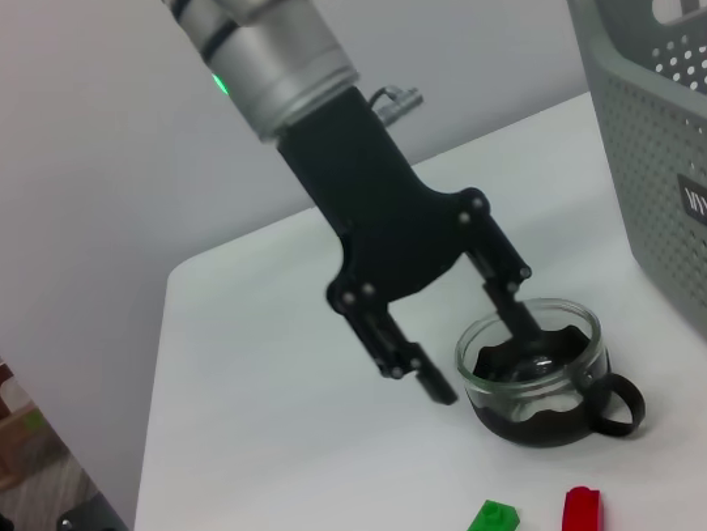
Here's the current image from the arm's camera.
How far off is point <624, 262> from whoever took this picture? Report lengths in centimeters. No need to be exact. Number only.
=> 52
How far off is point <64, 417> from whoever took this picture? Report lengths in centimeters. No need to be exact. Number only.
=> 90
How far off is point <571, 254> from whoever took this picture? Report lengths in centimeters. No need to be exact. Number only.
=> 55
How far off is point <494, 140> from whoever took this picture? Report lengths in centimeters. No need to be exact. Number only.
=> 77
How far off is point <580, 353> from whoever took this picture? Report lengths in centimeters. No need to be exact. Number only.
=> 39
How far off is point <362, 63> from whoever took this picture? Report lengths in centimeters. No need to be exact. Number only.
=> 76
